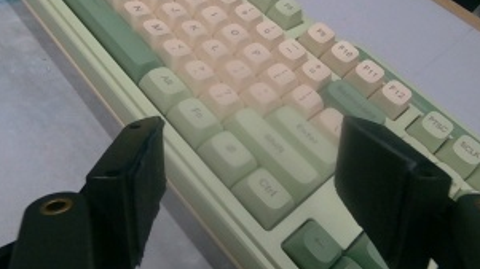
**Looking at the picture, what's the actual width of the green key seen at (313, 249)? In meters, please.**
roughly 0.018 m

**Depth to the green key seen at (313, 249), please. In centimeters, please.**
roughly 13.2 cm

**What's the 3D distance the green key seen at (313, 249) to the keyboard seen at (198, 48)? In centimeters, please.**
roughly 11.8 cm

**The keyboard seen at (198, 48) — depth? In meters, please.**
roughly 0.191 m

